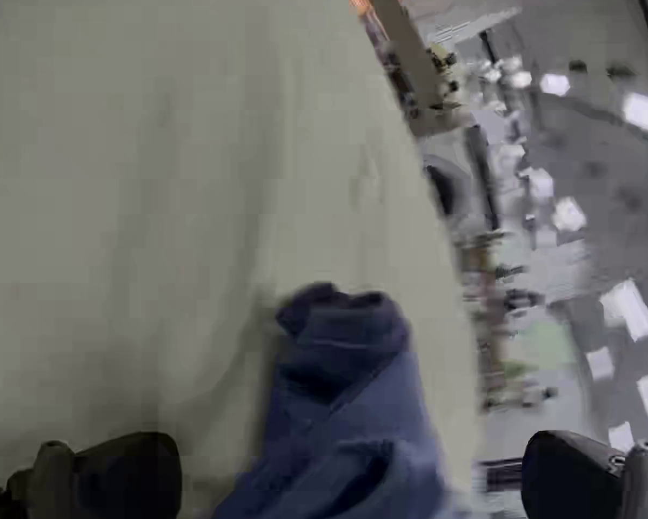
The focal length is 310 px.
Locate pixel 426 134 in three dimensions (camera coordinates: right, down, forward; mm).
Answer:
(461, -587, 1307)

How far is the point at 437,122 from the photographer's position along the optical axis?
4.331ft

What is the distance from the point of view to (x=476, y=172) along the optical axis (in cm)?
130.7

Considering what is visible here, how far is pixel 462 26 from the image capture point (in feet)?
14.580

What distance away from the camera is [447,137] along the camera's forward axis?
1.262 m

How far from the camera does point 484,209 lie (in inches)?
55.14

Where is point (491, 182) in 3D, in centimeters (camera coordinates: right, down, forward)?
(79.6, -38.4, 131.2)

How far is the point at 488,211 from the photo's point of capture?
1402mm

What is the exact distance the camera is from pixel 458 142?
4.131 ft

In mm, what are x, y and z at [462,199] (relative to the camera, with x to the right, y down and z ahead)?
(684, -306, 1415)

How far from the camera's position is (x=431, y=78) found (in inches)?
48.61

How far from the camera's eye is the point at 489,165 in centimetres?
127.5

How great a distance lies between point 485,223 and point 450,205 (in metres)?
0.207
